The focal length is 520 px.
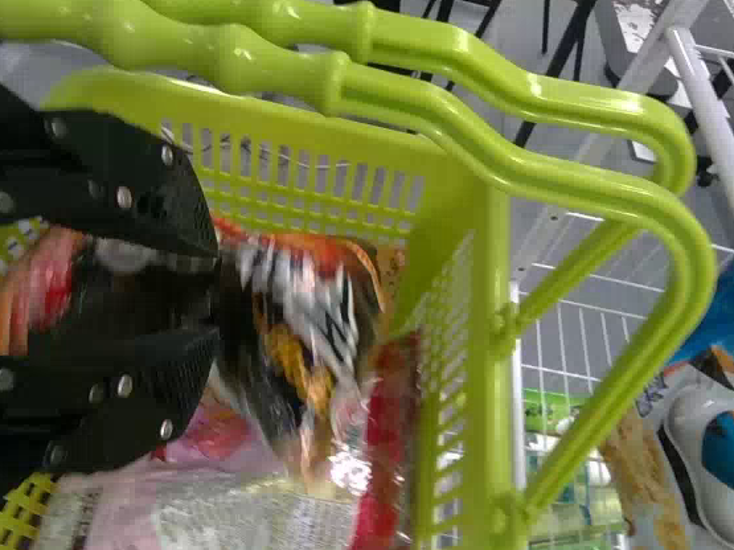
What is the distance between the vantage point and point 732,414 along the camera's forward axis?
0.330 meters

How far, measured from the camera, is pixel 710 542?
32.0 cm

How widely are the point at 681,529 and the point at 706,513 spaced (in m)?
0.024

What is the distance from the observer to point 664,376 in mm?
391

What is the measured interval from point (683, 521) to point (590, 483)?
0.995 ft

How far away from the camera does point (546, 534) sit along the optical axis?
0.596 meters

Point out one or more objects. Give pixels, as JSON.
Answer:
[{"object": "dark bag", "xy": [306, 339]}, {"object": "red bag", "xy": [255, 529]}]

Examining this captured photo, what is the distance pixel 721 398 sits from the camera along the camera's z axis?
341mm

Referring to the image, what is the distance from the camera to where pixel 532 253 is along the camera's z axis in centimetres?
49.0

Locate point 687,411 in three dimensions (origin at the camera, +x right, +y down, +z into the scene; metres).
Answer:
(0.229, 0.098, 0.356)

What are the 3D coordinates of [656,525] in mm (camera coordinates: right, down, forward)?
(210, 182, 359)

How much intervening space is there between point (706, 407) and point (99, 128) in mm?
393

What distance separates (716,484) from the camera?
324 millimetres

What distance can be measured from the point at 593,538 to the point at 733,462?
0.345 metres

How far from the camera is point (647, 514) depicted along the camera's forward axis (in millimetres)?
371
